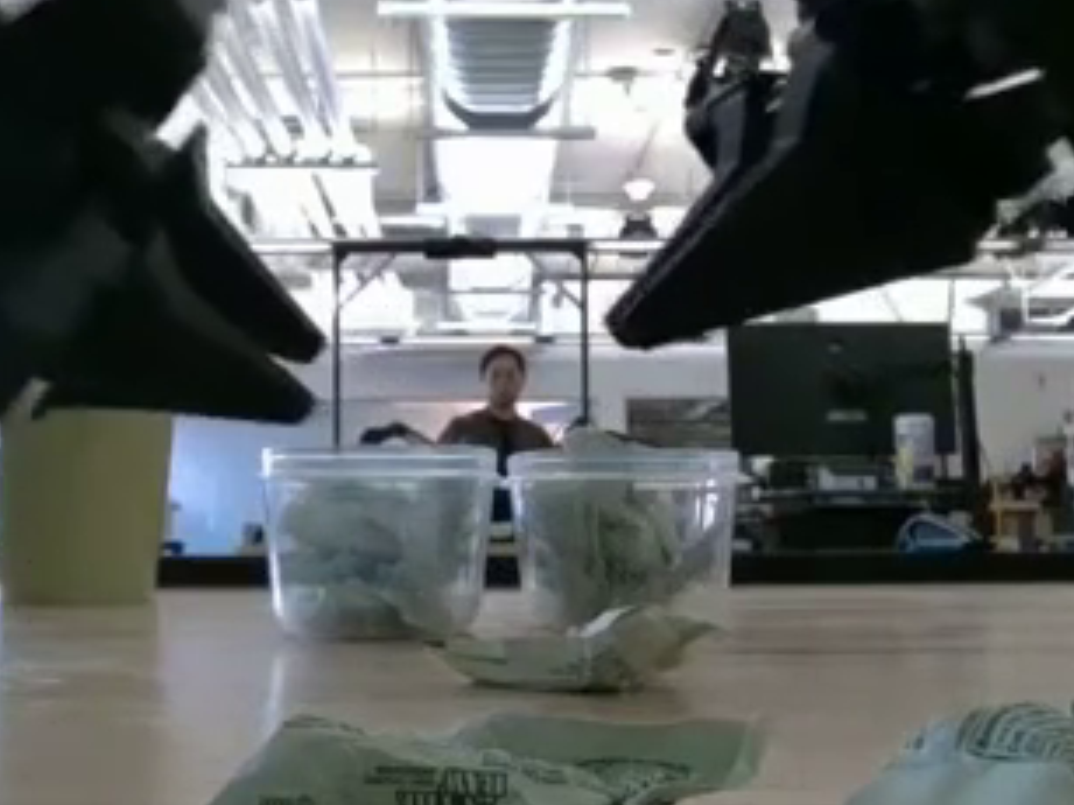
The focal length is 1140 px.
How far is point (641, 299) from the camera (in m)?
0.275
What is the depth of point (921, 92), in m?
0.247
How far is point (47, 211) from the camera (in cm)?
25.9
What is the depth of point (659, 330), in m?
0.276
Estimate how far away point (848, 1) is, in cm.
29.6
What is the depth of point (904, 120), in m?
0.250
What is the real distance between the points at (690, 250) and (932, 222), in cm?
5.4
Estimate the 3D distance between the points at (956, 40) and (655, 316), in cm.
8.8
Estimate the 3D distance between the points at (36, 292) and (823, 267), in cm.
17.6
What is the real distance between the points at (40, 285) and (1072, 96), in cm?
20.3
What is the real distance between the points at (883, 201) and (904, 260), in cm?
1.5
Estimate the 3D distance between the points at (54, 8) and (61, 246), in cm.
6.0
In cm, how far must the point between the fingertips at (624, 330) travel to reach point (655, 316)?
1.4
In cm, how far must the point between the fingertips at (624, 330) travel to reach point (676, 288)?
2.0
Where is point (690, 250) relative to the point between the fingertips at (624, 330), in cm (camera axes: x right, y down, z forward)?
1.4, -1.8, -1.6
